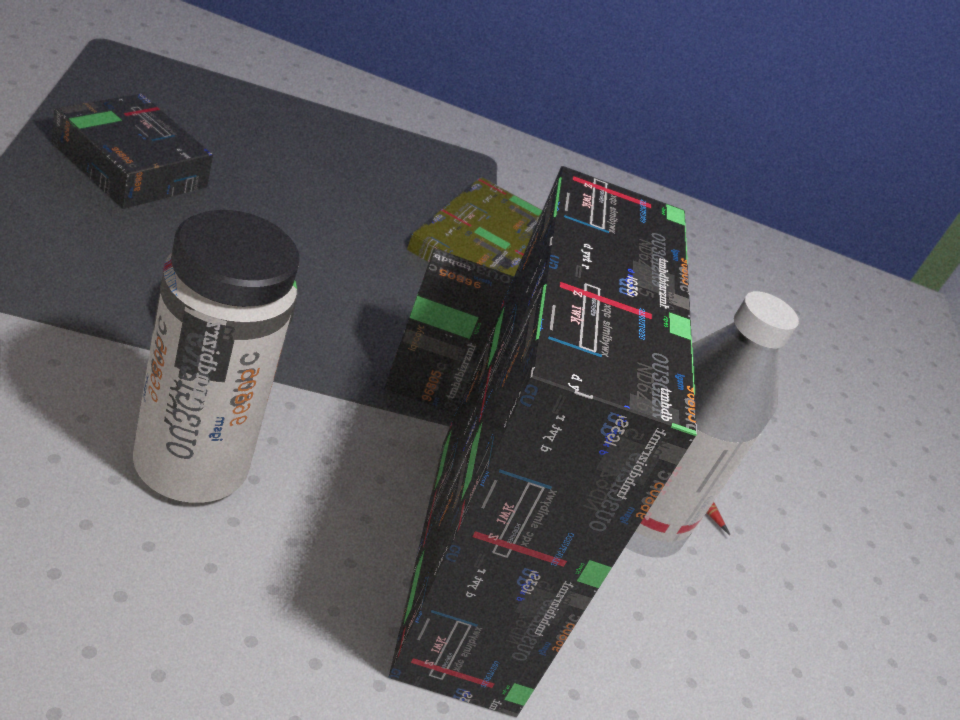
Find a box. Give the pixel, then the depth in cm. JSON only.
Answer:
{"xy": [131, 149], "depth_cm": 70.8}

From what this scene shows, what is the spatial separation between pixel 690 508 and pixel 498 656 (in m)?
0.166

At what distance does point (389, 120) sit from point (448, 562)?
1.840 feet

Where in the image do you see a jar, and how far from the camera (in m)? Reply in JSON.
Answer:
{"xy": [214, 353], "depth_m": 0.474}

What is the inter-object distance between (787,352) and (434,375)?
341 millimetres

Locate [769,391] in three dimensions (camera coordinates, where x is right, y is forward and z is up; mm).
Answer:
(152, 554, -17)

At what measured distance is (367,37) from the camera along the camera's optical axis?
1081mm

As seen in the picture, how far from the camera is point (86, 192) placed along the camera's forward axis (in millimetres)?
706

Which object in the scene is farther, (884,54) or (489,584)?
(884,54)

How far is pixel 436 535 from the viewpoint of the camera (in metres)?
0.506

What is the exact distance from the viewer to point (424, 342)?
0.627m

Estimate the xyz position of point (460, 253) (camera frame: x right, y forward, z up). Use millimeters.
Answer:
(-14, 768, 78)

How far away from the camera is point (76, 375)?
0.585m

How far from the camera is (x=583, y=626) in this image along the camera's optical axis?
567 millimetres

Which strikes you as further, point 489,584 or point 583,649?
point 583,649

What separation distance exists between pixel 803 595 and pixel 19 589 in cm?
43.8

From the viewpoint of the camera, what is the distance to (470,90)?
1097mm

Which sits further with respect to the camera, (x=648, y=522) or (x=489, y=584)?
(x=648, y=522)

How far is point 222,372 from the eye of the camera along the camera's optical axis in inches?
18.97
